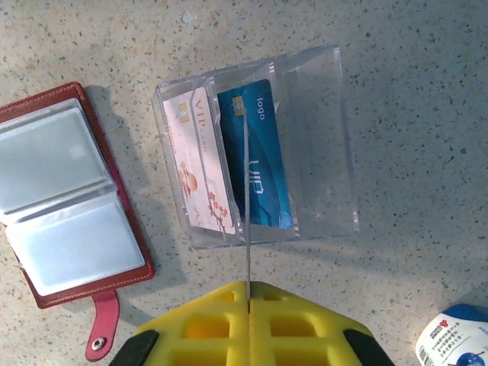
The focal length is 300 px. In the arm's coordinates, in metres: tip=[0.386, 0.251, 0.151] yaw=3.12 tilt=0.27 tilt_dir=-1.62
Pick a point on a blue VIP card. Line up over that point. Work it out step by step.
Blue VIP card: at (268, 192)
Where the gripper would land: (247, 215)
Offset right in the picture ≈ 0.013 m
Offset up in the picture ≈ 0.014 m
Picture right, in the arm's axes = (cos(yaw), sin(yaw)) = (cos(3.12), sin(3.12)) = (-1.000, 0.022)
Picture up, in the arm's axes = (-sin(yaw), cos(yaw)) = (-0.022, -1.000)
Move = offset right × picture right + offset up × picture up = 0.013 × (-1.000, 0.022) + 0.014 × (-0.022, -1.000) = (-0.013, -0.014) m
New position = tip + move = (0.386, 0.251) + (-0.013, -0.014) = (0.373, 0.237) m
Distance to move = √((-0.013)² + (-0.014)²) = 0.019 m
Lined up already (within 0.02 m)? 0.019 < 0.02, so yes
